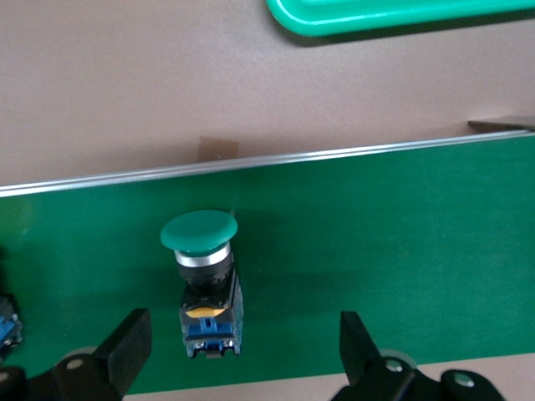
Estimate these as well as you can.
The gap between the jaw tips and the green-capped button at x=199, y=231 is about 2 inches.
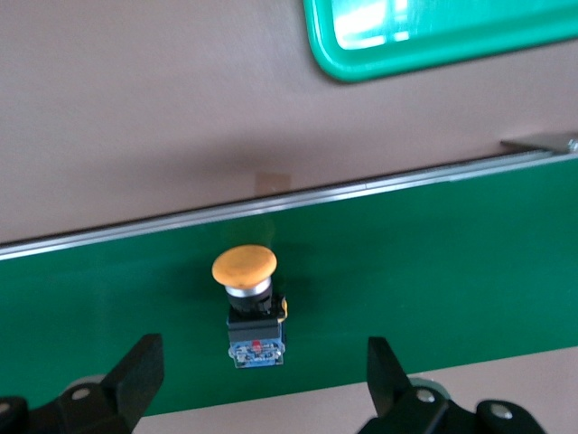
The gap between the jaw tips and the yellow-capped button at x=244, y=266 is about 2 inches.
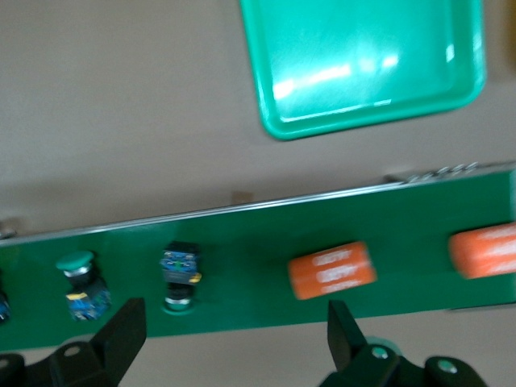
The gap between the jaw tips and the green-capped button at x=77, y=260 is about 11 inches.
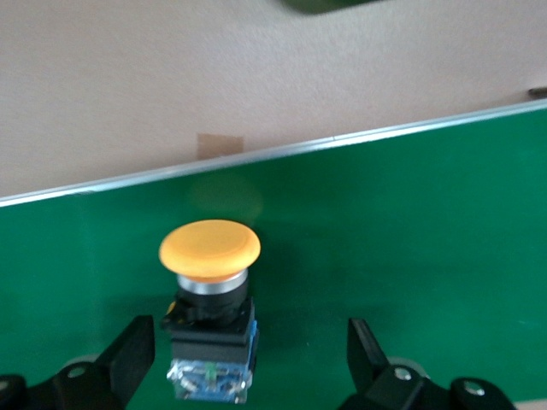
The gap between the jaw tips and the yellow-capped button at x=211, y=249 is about 2 inches.
